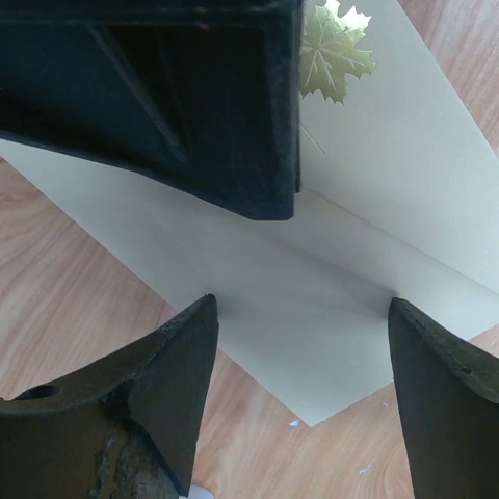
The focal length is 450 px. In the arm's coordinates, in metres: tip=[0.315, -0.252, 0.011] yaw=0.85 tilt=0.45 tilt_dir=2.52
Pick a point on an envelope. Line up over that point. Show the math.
Envelope: at (414, 228)
Spot straight below the gripper: (303, 304)
Error right in the picture ≈ 0.033 m
Error up in the picture ≈ 0.029 m
Picture right, in the arm's axes = (cos(yaw), sin(yaw)) = (cos(0.85), sin(0.85)) = (0.660, 0.751)
Picture up, in the arm's axes = (-sin(yaw), cos(yaw)) = (-0.751, 0.660)
Move = error right × picture right + error up × picture up = 0.033 × (0.660, 0.751) + 0.029 × (-0.751, 0.660) = (0.000, 0.044) m
Goal = tip + move = (0.315, -0.252) + (0.000, 0.044) = (0.315, -0.208) m
Distance to move = √(0.000² + 0.044²) = 0.044 m
Lined up before the move (within 0.02 m)? 0.044 ≥ 0.02, so no
